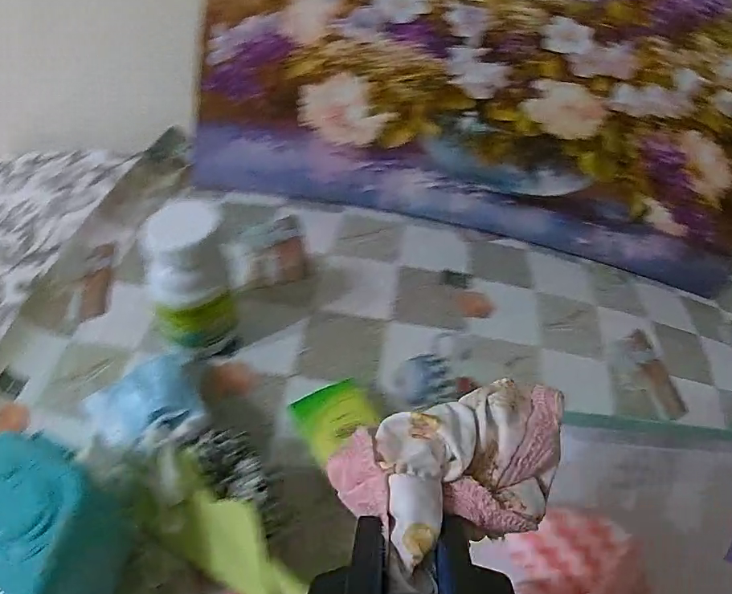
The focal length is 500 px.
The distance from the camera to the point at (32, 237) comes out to 44.2cm.
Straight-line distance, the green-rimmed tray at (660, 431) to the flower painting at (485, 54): 35.3cm.
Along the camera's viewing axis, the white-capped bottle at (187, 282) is 29.6cm out.
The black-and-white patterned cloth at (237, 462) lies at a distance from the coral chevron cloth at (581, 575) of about 19.5cm.
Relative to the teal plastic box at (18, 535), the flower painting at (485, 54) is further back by 24.6cm.
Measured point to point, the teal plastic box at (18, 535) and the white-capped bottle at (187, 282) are 17.9cm apart.
